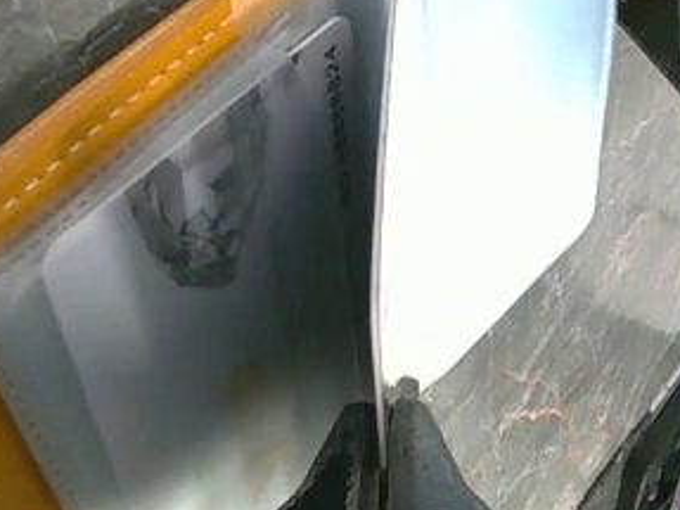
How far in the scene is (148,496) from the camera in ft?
0.415

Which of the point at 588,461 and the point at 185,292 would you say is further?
the point at 588,461

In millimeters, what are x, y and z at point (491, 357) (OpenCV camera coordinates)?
(37, 25, 245)

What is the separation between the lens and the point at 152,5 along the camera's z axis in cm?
11.5

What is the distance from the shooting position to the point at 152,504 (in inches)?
5.04

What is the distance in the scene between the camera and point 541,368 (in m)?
0.280

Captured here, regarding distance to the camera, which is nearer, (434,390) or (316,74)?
(316,74)

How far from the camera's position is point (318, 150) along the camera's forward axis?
13.5cm

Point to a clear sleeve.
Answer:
[503, 79]

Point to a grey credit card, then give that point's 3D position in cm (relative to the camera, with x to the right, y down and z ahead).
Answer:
(195,278), at (-1.7, 0.3, 12.1)

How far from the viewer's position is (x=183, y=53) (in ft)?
0.373

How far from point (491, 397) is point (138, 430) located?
0.149 m

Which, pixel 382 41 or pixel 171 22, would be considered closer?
pixel 171 22

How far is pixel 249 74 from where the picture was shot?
120 millimetres

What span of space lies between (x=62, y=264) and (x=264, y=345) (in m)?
0.039

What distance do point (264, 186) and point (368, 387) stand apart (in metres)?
0.048

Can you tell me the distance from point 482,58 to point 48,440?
91mm

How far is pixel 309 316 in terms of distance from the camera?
0.144m

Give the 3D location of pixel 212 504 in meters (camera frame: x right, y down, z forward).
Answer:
(-0.017, 0.034, 0.139)
